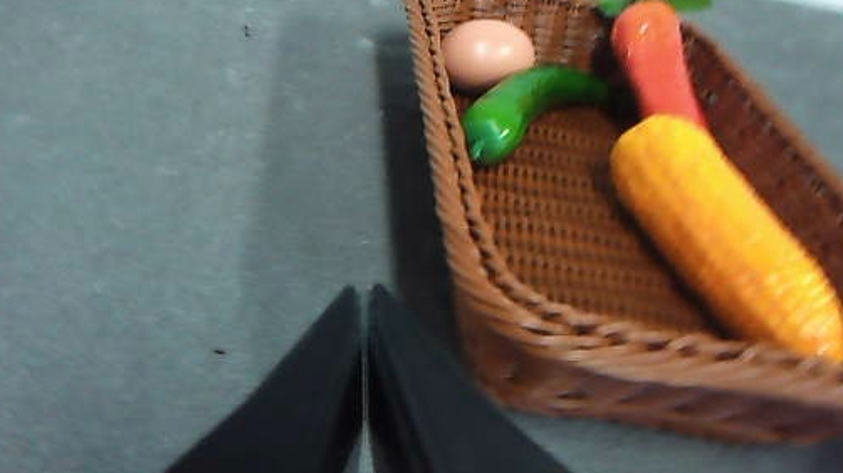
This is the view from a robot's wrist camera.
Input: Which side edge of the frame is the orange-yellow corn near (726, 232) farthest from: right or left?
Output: Left.
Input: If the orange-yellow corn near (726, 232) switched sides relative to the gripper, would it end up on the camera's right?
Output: No.
